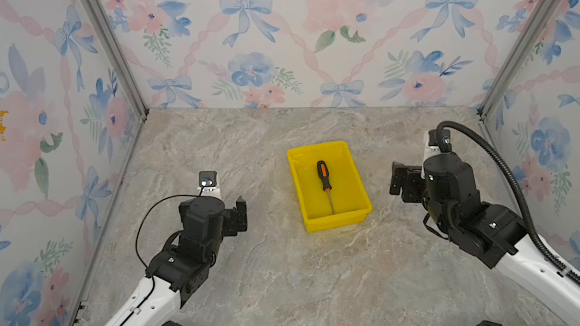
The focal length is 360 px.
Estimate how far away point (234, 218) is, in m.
0.734
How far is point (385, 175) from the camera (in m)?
1.060
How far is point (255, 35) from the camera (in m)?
1.043
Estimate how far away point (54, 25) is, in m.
0.830
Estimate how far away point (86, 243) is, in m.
0.952
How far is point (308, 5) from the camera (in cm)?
97.7
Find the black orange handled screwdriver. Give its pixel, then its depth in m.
(322, 169), 1.038 m
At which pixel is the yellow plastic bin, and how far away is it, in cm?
(351, 203), 99.9 cm
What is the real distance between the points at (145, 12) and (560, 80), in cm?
111.2
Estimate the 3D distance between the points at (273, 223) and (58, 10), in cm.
74.6
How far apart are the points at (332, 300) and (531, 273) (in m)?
0.475
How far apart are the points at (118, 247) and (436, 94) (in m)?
1.075
